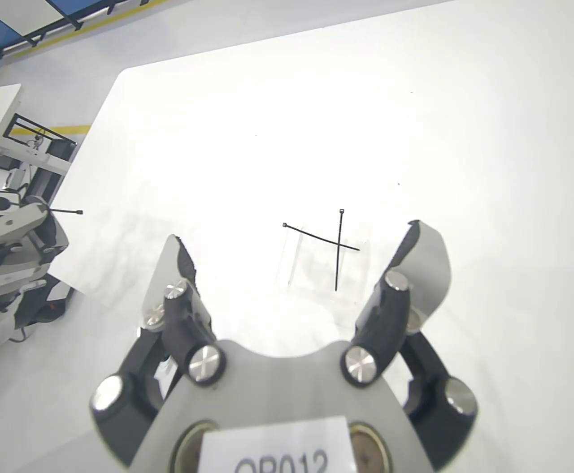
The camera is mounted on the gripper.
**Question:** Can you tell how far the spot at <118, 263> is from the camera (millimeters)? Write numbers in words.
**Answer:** Three hundred eighty-seven millimetres.

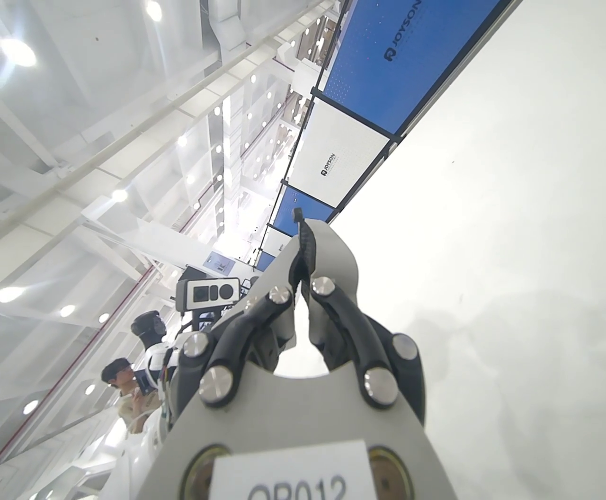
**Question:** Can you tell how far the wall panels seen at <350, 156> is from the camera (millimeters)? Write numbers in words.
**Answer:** Two thousand seven hundred seven millimetres.

